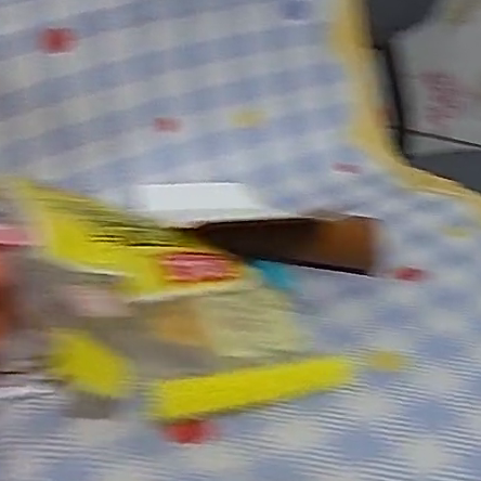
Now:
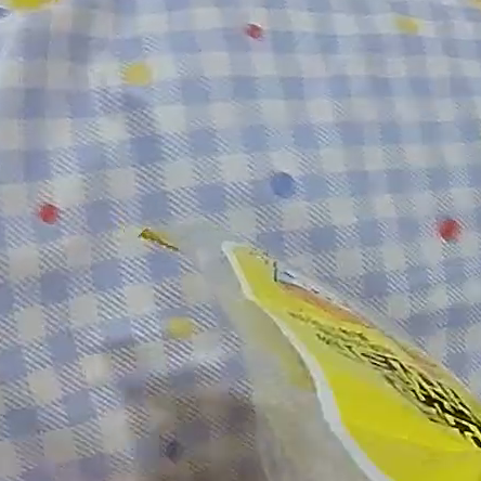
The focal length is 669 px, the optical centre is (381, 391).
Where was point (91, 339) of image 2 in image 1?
out of view
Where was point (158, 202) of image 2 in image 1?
out of view
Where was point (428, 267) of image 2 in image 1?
out of view
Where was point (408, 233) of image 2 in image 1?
out of view
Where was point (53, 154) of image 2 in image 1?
out of view
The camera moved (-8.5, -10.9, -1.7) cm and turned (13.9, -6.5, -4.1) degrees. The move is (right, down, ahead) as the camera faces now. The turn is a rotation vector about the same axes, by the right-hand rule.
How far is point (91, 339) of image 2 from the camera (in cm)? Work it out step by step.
Same point in image 1: out of view, so can't triangulate
Estimated depth ≈ 30.8 cm
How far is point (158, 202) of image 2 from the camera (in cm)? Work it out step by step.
Same point in image 1: out of view, so can't triangulate
Estimated depth ≈ 31.7 cm
